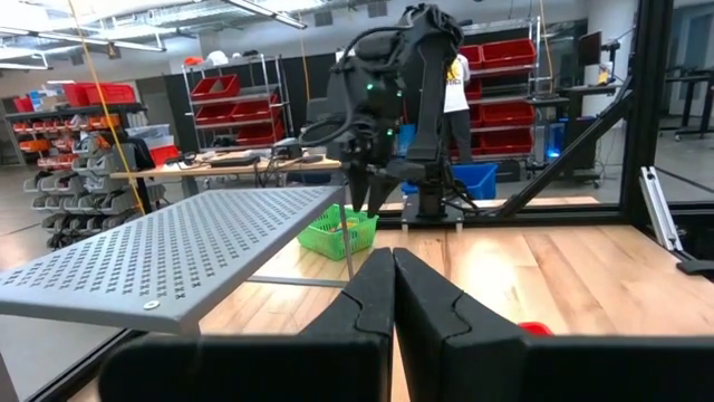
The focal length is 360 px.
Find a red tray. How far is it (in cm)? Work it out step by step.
Pixel: (514, 113)
Endpoints: (484, 116), (535, 112)
Size in pixels = sqrt((535 - 484)^2 + (116 - 112)^2) = 51 px
Actual size ≈ 46.9 cm
Depth = focal length * actual size / size in pixels = 360 * 46.9 / 51 = 331.1 cm
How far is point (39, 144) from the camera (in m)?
2.83
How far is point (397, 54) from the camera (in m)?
0.52
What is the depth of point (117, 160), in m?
2.52
